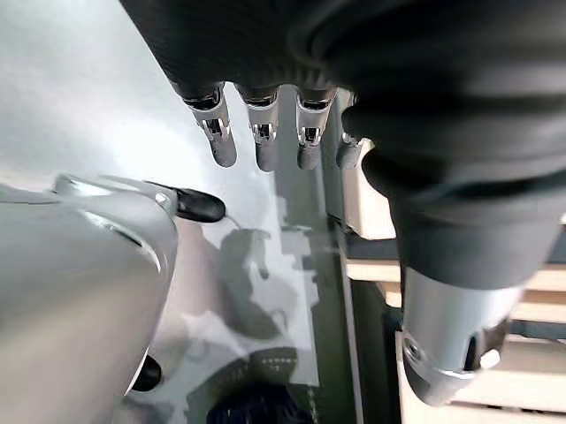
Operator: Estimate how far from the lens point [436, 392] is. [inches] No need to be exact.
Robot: 3
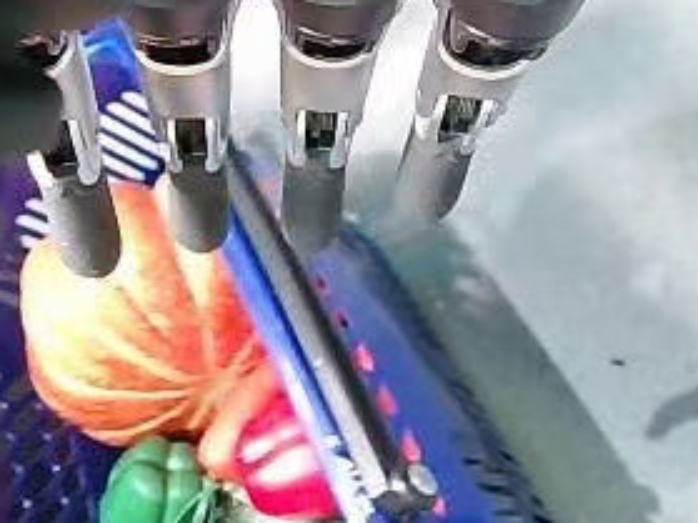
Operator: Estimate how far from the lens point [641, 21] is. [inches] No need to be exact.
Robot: 27
